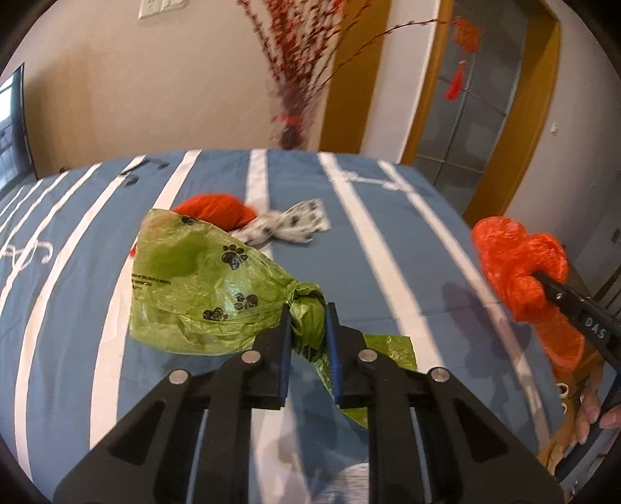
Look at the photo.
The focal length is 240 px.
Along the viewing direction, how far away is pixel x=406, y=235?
approximately 29.8 cm
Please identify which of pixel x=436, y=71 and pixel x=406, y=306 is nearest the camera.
pixel x=406, y=306
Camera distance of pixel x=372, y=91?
approximately 68.0 cm
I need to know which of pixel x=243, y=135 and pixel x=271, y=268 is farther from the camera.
pixel x=243, y=135
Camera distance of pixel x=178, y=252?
approximately 12.4 cm
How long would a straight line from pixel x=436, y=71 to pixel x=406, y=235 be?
approximately 83.3 cm
